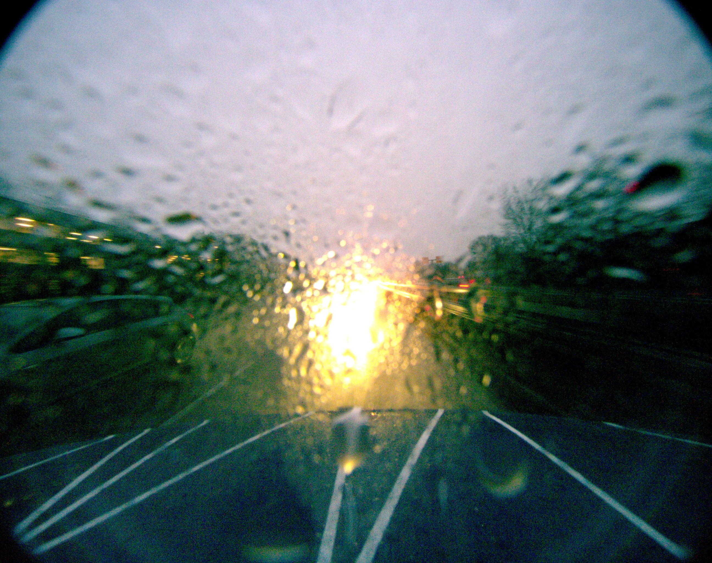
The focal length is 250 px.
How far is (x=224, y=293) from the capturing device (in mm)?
35092

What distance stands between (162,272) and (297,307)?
18.7 meters

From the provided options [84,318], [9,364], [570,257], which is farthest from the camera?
[570,257]

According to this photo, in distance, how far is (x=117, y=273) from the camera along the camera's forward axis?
2152cm

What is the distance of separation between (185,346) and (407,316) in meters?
8.31

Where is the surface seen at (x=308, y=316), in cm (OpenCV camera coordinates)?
(-251, 165, 1275)

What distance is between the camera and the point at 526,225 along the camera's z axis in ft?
111

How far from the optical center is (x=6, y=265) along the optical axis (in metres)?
14.5

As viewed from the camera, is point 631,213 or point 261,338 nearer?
point 261,338

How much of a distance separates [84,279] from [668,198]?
50891 mm

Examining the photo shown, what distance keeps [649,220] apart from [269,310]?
32625 millimetres

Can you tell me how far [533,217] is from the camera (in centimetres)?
3574

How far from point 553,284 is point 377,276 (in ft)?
127

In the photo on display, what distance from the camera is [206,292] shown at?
30547mm

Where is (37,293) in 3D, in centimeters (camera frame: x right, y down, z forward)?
(-1995, 56, 1559)

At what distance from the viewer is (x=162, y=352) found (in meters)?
4.45

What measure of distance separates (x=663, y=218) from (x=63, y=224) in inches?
1813

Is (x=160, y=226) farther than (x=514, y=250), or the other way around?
(x=514, y=250)

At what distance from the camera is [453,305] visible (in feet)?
31.0

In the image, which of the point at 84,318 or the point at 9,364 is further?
the point at 84,318

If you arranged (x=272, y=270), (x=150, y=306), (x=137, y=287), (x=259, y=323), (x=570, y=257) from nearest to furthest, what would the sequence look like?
(x=150, y=306), (x=259, y=323), (x=137, y=287), (x=570, y=257), (x=272, y=270)

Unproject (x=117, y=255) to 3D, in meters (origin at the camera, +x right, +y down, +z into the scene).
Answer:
(-20.99, -2.49, 21.89)

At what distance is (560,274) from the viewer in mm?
31116
